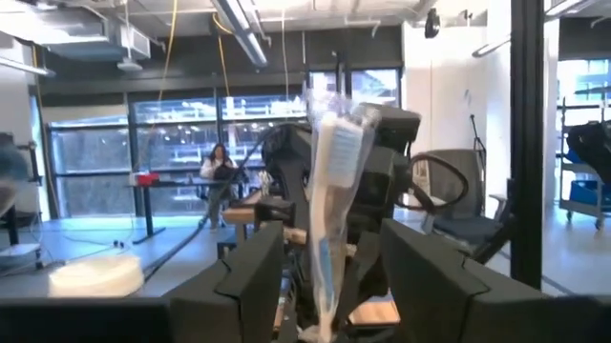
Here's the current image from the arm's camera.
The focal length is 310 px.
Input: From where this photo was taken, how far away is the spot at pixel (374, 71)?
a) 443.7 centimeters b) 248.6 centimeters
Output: a)
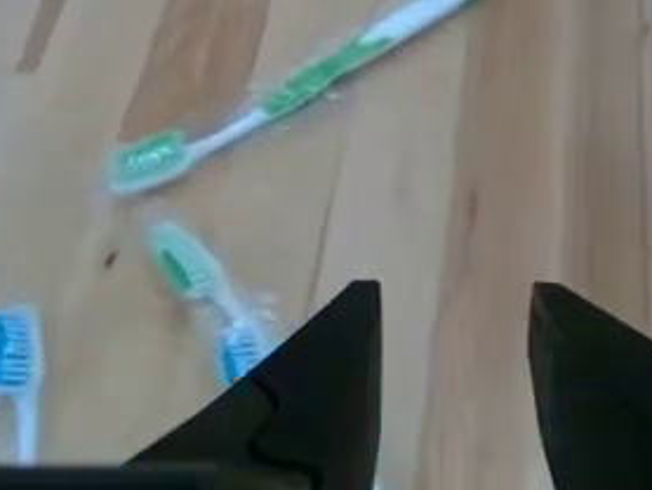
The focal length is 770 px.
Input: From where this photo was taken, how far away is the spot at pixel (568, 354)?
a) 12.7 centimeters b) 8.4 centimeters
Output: b)
